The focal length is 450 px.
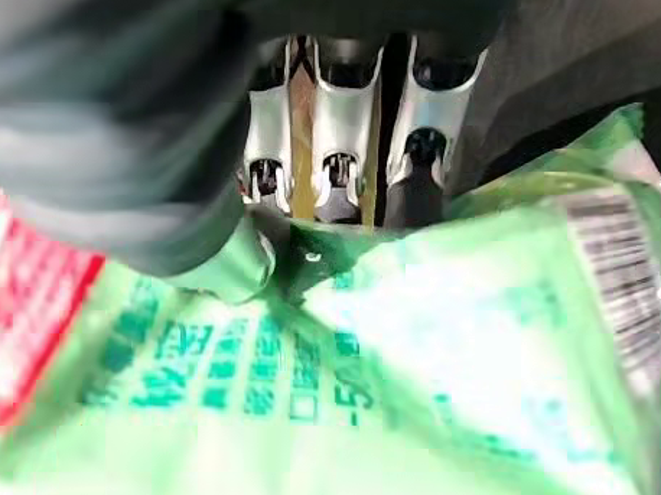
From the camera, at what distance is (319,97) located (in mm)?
127

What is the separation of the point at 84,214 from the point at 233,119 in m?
0.024

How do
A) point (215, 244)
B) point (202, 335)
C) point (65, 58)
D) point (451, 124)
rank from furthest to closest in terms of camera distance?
point (451, 124) > point (202, 335) > point (215, 244) > point (65, 58)

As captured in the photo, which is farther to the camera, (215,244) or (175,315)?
(175,315)

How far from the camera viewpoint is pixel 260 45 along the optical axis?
0.067 meters

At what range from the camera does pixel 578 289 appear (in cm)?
10.9

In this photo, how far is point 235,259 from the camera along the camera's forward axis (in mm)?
87

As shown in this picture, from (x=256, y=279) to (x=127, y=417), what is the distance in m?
0.042

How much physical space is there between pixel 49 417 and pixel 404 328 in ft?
0.271

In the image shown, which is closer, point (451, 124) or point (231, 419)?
point (231, 419)

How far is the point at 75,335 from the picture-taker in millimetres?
98

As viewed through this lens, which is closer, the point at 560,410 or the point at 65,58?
the point at 65,58

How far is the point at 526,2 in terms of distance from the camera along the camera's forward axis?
0.635 feet

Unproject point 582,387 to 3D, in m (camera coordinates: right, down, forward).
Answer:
(0.052, 0.030, 0.102)

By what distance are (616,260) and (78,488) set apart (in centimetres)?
12.9

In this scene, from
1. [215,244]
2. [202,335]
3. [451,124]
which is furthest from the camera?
[451,124]

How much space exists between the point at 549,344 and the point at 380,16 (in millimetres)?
75

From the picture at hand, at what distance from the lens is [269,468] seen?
90mm

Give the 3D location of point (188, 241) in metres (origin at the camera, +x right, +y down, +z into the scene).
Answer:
(-0.023, -0.001, 0.070)

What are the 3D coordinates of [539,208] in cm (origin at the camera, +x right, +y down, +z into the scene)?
(4.7, -0.8, 11.3)

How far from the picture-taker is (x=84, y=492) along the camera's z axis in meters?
0.086

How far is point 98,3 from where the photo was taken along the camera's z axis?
0.041 meters
